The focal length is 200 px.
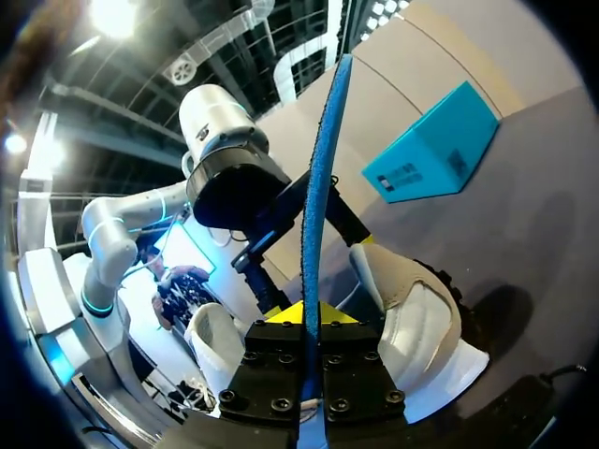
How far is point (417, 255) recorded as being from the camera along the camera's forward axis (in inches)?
10.37

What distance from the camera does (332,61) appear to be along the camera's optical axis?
175.47 inches

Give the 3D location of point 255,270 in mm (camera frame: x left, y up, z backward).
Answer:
(58, -41, -189)

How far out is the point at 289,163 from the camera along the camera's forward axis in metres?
1.604

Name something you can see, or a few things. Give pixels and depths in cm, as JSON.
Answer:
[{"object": "shoe", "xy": [412, 318], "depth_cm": 7.9}, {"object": "insole", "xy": [318, 187], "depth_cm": 8.4}]

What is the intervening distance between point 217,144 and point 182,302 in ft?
5.554

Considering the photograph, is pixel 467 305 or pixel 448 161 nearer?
pixel 467 305

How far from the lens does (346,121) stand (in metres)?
1.631

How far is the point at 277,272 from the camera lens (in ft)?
6.448

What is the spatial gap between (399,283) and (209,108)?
27.7 centimetres

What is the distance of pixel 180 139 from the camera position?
4.108m

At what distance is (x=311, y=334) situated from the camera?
87 millimetres

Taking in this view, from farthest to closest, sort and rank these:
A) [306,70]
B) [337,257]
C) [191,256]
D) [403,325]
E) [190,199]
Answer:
1. [306,70]
2. [191,256]
3. [337,257]
4. [190,199]
5. [403,325]

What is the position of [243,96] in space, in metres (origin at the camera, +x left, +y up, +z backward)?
(1.960, 3.786, -4.406)

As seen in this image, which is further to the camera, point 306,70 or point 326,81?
point 306,70

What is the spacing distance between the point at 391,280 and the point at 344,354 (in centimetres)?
4.7

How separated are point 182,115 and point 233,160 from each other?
0.210 metres

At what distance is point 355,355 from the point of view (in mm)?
69
